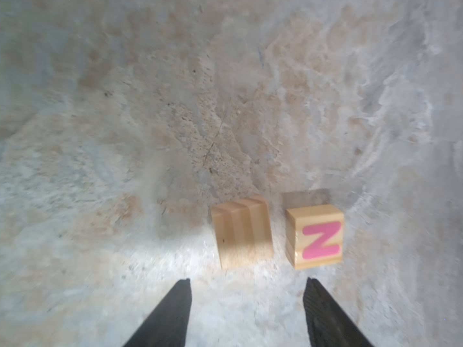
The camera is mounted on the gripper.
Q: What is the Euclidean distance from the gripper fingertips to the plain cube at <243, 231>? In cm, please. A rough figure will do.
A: 3
